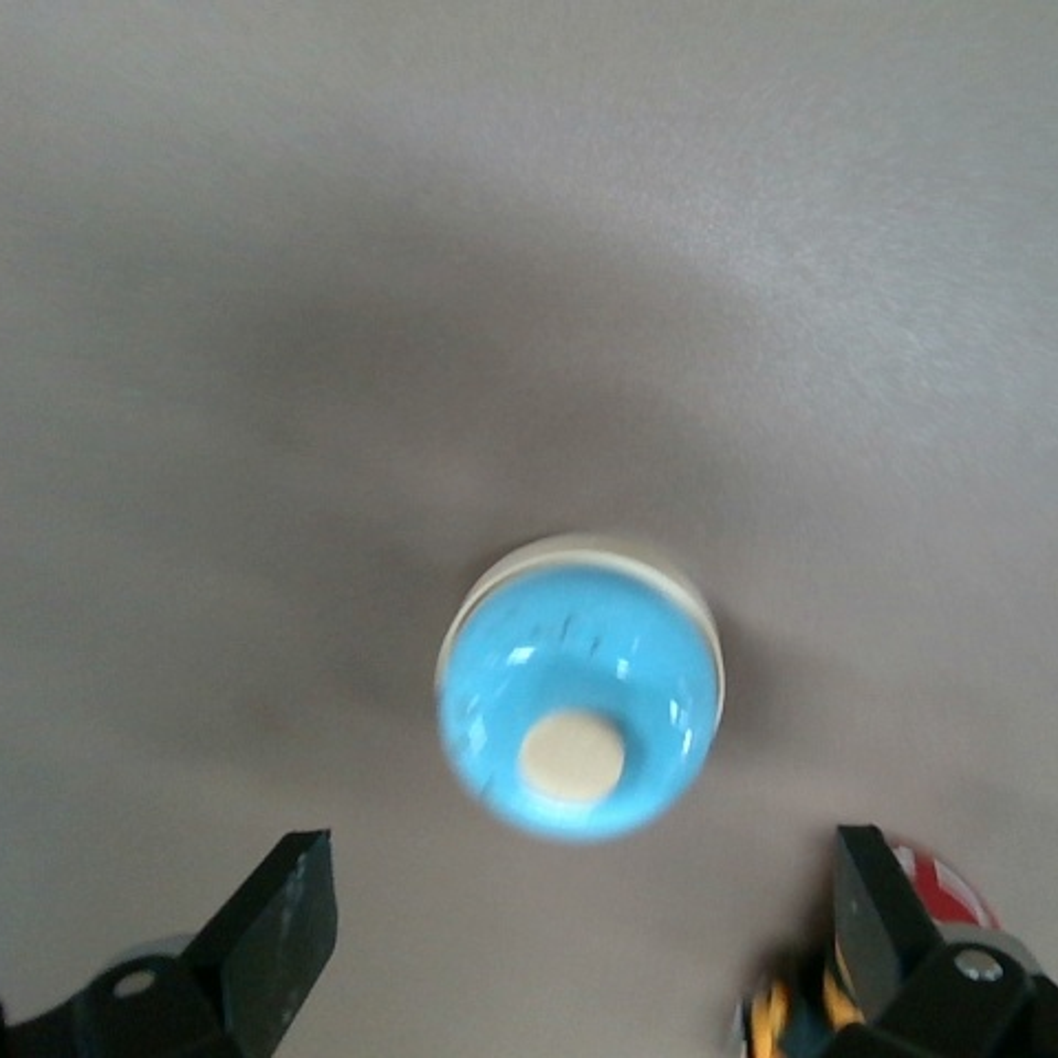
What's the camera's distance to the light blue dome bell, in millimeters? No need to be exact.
about 160 mm
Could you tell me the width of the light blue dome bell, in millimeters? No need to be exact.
about 56 mm
